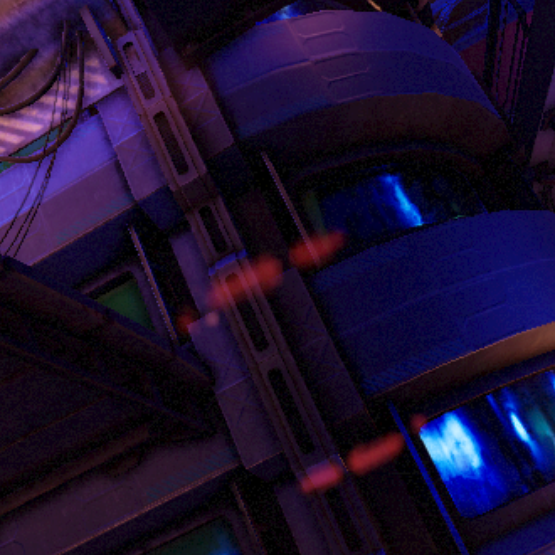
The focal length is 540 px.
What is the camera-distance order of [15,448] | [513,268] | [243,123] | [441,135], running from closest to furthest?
[15,448]
[513,268]
[243,123]
[441,135]

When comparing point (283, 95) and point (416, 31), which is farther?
point (416, 31)

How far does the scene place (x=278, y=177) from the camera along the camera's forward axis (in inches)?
231

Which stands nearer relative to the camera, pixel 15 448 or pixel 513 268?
pixel 15 448

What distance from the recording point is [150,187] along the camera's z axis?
5939 millimetres

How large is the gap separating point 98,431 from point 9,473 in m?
0.91

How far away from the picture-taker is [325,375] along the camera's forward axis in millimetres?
4636

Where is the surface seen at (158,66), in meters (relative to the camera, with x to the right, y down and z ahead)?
(-1.19, -2.10, 6.24)

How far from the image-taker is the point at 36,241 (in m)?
6.33

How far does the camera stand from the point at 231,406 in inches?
189

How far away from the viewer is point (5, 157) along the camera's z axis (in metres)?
6.19

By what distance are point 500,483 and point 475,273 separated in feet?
6.73

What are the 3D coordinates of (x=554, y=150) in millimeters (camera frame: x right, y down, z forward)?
(4932, -2174, 9767)

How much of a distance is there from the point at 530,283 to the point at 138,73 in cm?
461

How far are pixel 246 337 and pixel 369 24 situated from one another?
4207 millimetres

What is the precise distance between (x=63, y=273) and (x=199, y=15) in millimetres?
3021

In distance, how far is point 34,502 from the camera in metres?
5.20

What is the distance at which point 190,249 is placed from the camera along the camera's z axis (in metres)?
6.20

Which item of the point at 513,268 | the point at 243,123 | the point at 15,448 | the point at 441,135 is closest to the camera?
the point at 15,448

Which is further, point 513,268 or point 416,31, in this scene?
point 416,31

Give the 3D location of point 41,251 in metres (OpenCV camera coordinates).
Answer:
(-2.55, -0.22, 6.26)

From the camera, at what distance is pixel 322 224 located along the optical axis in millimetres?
6330

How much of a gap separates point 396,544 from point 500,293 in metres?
2.54
